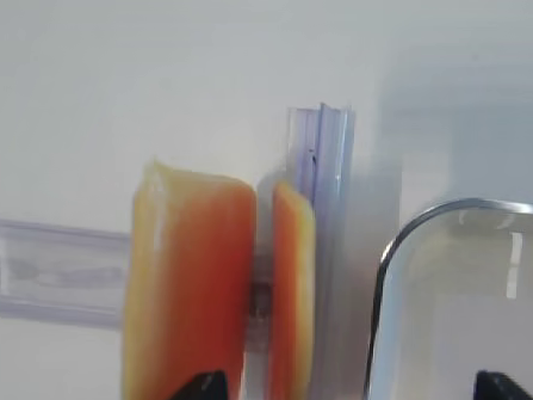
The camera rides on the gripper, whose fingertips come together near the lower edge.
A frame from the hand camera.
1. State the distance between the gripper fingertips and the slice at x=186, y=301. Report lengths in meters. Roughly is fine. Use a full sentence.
The straight-line distance between the gripper tips and the slice at x=186, y=301 is 0.04 meters.
